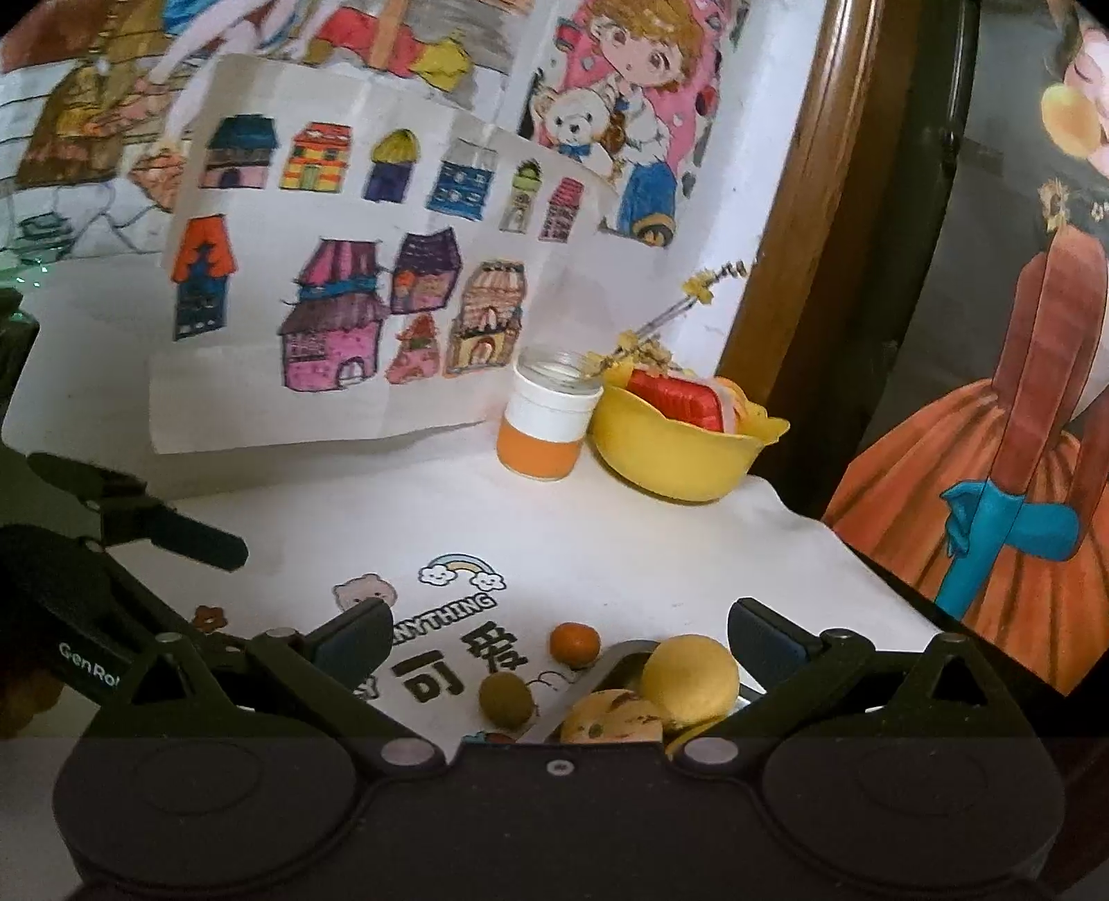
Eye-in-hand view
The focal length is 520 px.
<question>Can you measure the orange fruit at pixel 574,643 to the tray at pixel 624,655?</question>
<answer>Looks like 3.4 centimeters.</answer>
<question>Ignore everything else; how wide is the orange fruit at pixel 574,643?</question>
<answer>3.0 centimeters, roughly.</answer>
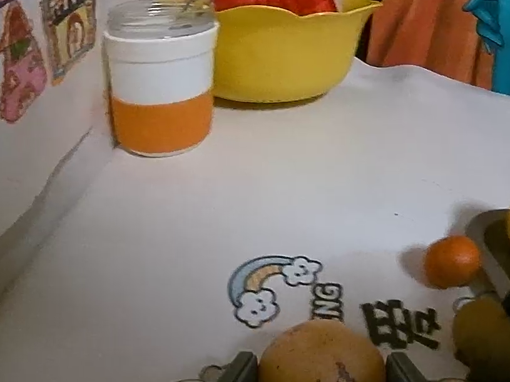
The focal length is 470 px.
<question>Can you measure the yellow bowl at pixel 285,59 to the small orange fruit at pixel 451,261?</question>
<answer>Looks like 22.4 centimeters.</answer>
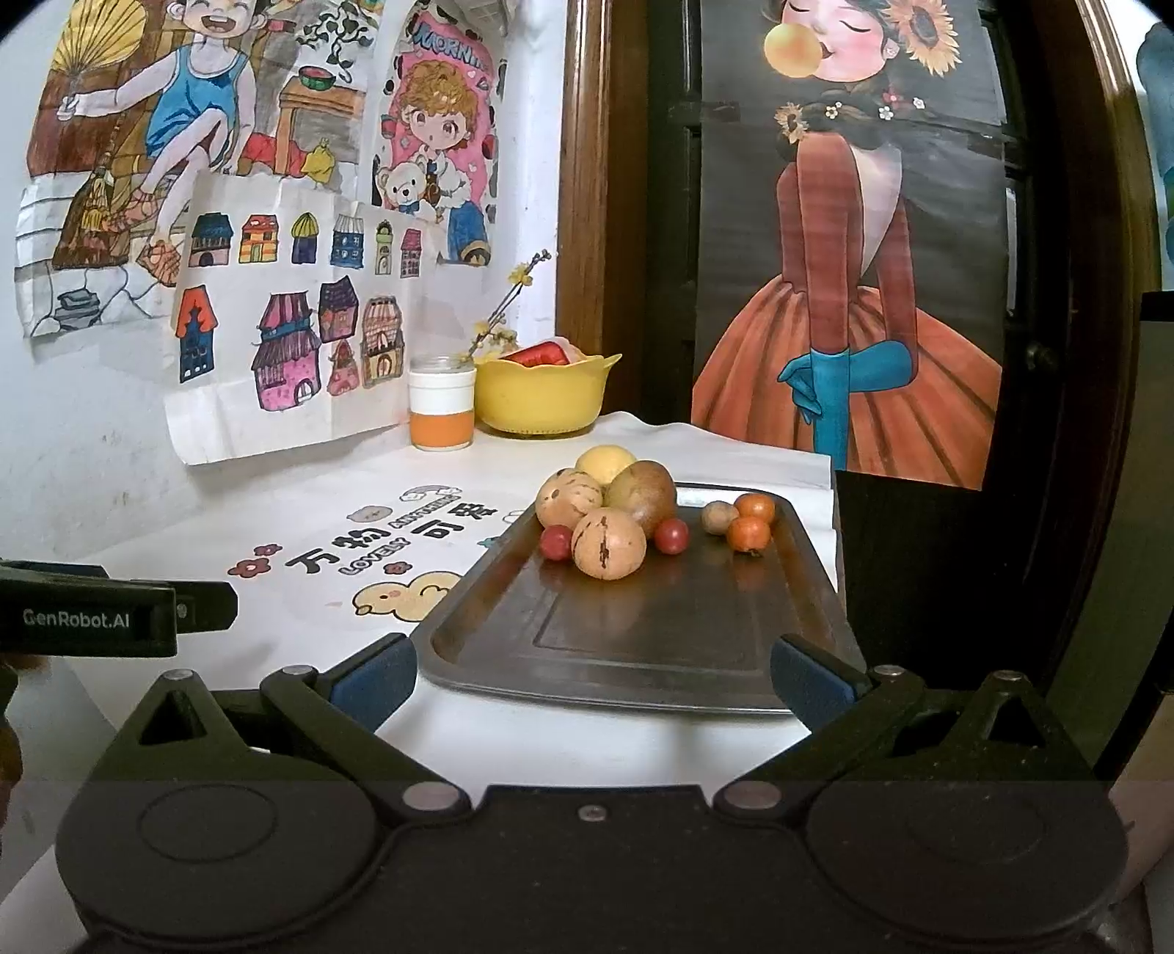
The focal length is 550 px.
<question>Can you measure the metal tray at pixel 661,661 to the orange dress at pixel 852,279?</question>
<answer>Looks like 84.4 centimeters.</answer>
